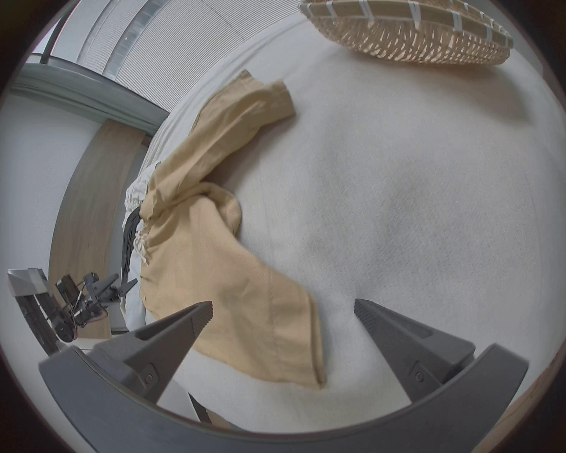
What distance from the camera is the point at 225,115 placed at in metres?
0.140

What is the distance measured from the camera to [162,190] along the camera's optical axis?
17.6 centimetres

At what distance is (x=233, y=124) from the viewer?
126mm

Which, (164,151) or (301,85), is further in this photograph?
(164,151)

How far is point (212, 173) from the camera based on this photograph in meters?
0.191

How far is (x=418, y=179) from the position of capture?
0.071 m

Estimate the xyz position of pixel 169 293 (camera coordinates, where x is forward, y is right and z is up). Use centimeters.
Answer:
(20.5, -18.5, -10.9)

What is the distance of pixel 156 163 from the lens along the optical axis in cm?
41.6

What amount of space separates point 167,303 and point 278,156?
0.281 metres

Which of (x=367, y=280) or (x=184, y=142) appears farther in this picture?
(x=184, y=142)

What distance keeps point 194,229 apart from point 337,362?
18.7 centimetres

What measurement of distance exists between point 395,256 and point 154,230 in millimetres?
367

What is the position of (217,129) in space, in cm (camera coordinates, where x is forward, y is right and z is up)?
(15.2, -7.6, 11.3)

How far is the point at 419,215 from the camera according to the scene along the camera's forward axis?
6.9 centimetres

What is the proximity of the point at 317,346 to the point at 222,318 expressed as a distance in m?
0.086

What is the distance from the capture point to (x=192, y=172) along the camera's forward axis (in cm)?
14.2

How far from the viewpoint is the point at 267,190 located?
0.444ft

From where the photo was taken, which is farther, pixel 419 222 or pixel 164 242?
pixel 164 242

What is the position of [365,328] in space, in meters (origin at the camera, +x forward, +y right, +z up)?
(0.075, 0.050, -0.061)

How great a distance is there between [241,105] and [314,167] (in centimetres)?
10.4

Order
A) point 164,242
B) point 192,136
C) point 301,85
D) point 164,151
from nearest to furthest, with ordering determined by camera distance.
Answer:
1. point 301,85
2. point 192,136
3. point 164,242
4. point 164,151

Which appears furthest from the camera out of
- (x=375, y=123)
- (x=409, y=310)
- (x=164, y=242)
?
(x=164, y=242)

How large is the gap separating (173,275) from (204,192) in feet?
0.502
